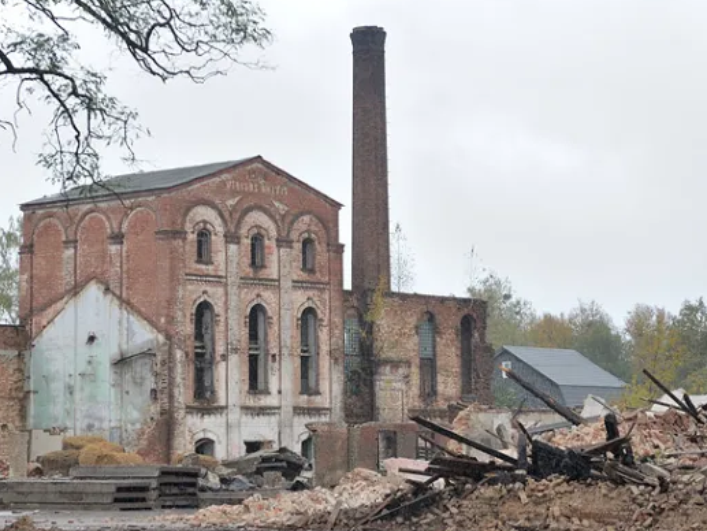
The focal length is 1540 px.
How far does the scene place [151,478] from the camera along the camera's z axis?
98.5ft

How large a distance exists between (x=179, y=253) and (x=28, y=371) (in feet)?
20.9

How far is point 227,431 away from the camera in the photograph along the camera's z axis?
46308mm

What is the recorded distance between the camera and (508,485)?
69.5 ft

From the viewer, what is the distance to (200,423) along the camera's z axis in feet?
149

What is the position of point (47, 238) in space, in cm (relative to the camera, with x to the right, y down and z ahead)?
(-966, -84, 4817)

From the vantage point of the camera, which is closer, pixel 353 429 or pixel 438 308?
pixel 353 429

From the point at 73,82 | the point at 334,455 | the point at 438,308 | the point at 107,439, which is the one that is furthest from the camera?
the point at 438,308

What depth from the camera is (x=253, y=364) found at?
48.0 meters

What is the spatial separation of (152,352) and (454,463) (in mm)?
24513

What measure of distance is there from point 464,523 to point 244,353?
26.7 meters

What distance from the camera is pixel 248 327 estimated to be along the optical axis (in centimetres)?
4747

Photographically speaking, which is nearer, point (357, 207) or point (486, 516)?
point (486, 516)

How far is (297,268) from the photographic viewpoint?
161 feet

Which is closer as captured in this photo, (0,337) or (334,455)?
(334,455)

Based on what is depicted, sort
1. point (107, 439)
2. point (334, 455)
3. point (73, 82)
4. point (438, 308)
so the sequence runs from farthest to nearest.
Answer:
point (438, 308) → point (107, 439) → point (334, 455) → point (73, 82)

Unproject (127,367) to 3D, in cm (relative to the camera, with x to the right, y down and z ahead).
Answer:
(-672, 304, 4563)

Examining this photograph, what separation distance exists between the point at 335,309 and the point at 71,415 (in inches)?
365

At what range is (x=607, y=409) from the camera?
2874 cm

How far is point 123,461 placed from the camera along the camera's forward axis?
38064 mm

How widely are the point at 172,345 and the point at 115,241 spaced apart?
381 centimetres

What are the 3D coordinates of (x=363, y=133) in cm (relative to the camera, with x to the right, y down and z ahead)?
(32, -442, 5146)

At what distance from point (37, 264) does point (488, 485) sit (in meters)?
29.5
